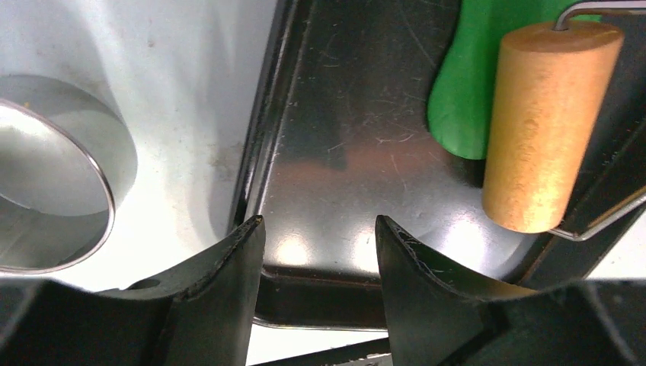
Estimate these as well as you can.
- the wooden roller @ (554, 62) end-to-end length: 97 millimeters
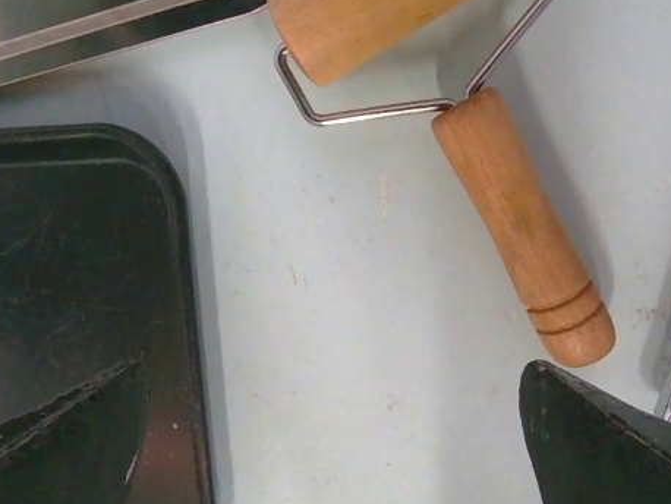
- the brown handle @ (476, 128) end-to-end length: 115 millimeters
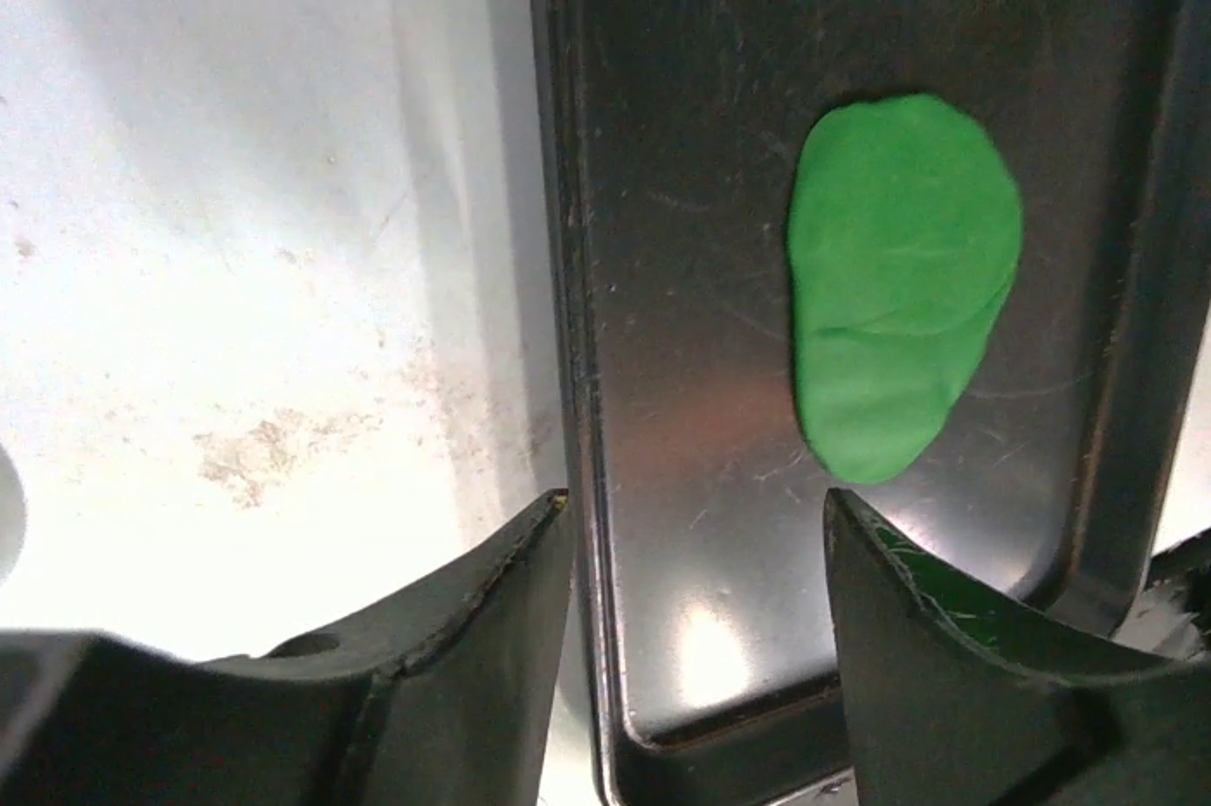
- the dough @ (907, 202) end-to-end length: 120 millimeters
